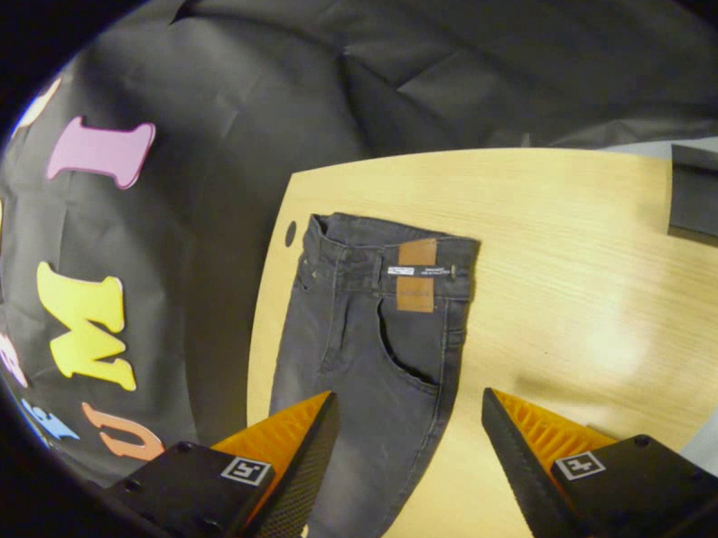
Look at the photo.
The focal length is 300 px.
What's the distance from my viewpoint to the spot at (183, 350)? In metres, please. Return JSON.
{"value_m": 0.613}
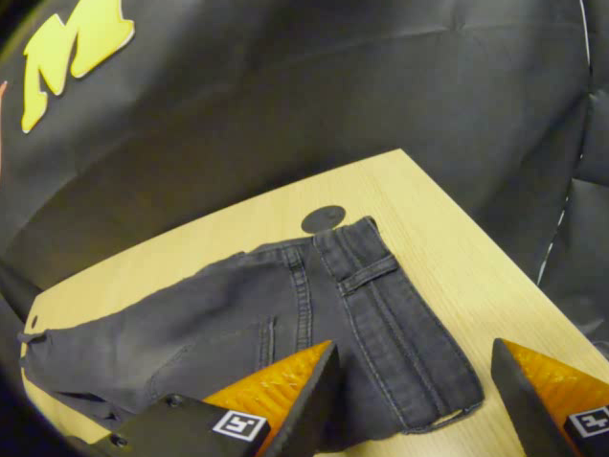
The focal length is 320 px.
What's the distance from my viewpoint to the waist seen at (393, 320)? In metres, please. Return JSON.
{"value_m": 0.177}
